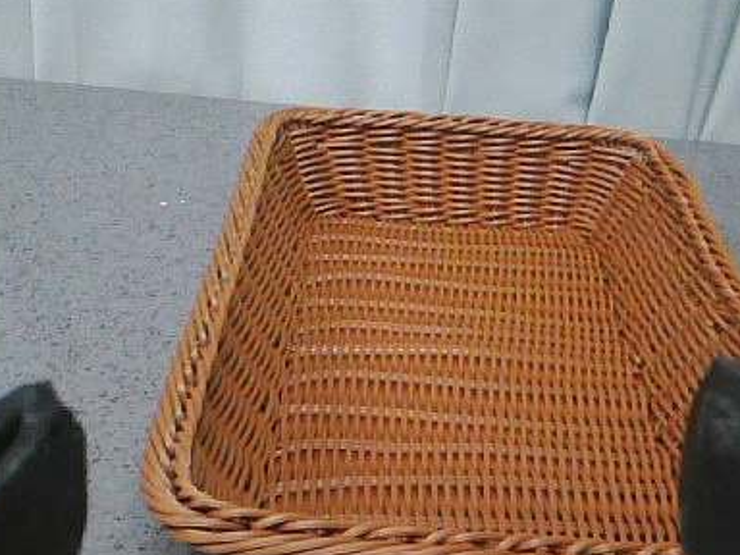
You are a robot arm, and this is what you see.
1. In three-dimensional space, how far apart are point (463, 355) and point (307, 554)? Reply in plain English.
Point (463, 355) and point (307, 554) are 19.3 centimetres apart.
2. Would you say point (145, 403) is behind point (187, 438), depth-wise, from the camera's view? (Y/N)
Y
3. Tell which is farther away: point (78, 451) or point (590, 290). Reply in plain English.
Of the two, point (78, 451) and point (590, 290), the farther is point (590, 290).
